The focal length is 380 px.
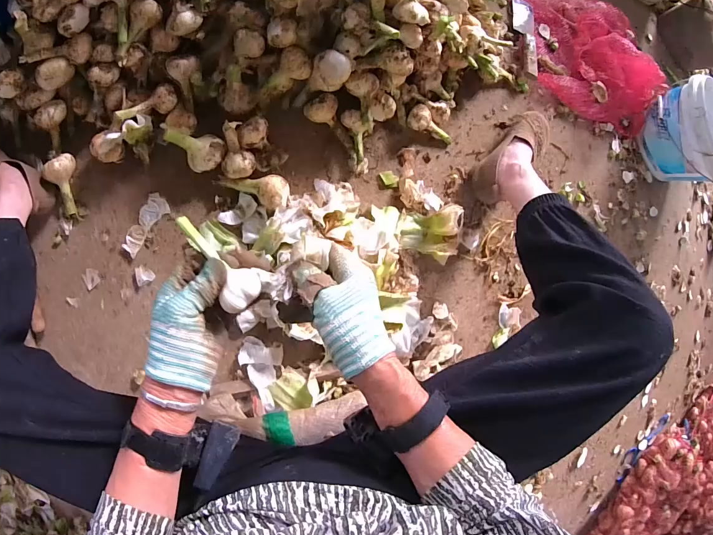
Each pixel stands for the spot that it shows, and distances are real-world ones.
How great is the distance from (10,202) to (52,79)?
20.0cm

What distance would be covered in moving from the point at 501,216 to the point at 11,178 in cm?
84.0

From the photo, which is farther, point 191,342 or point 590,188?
point 590,188

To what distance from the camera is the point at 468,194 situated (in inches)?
25.67

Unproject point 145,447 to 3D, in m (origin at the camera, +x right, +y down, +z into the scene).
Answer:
(-0.170, 0.147, 0.252)

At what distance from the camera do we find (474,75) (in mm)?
629

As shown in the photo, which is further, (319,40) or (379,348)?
(319,40)

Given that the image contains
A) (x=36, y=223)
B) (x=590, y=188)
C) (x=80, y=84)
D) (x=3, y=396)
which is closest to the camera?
(x=3, y=396)

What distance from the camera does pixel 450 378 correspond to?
1.292 ft

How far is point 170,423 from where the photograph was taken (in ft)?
0.886

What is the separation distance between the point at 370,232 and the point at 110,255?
0.422 metres

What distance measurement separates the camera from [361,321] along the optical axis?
11.99 inches

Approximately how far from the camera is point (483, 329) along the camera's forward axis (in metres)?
0.684

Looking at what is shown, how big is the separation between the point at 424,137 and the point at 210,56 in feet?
1.214

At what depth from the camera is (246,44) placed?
45.5 centimetres

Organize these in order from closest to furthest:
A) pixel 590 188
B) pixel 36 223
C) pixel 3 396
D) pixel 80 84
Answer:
pixel 3 396, pixel 80 84, pixel 36 223, pixel 590 188

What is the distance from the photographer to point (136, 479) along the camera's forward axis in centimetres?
24.2

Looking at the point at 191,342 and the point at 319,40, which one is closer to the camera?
the point at 191,342

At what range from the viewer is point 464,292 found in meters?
0.664

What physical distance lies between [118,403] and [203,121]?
42.2 cm

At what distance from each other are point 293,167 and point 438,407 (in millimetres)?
433

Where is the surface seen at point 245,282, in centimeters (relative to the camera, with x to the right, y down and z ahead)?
(-9.2, 1.2, 30.9)

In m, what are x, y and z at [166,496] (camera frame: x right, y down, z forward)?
(-0.159, 0.199, 0.257)
